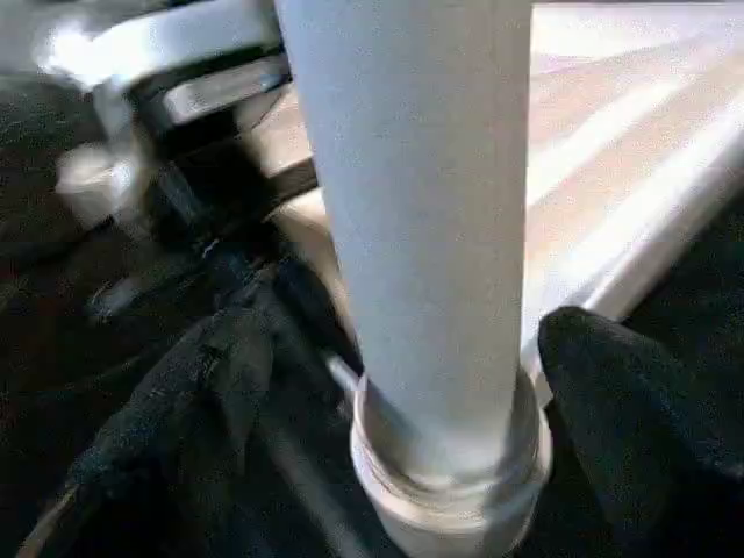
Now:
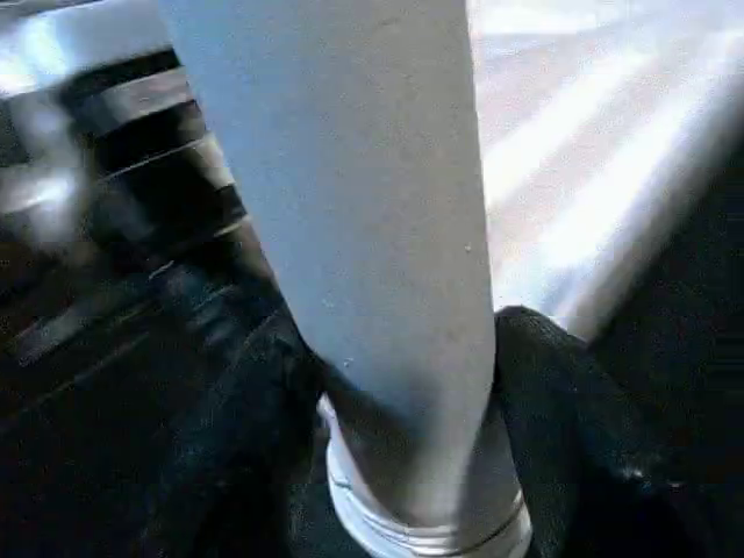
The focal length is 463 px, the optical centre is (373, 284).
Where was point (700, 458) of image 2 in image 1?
out of view
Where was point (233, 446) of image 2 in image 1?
on the gripper
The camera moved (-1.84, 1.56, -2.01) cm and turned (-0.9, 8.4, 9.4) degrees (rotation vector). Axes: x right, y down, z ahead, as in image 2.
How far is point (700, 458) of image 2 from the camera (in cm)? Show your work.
In image 1: out of view, so can't triangulate
Depth ≈ 17.0 cm
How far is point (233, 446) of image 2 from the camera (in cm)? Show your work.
In image 1: it moves with the camera, so can't triangulate
Depth ≈ 6.8 cm
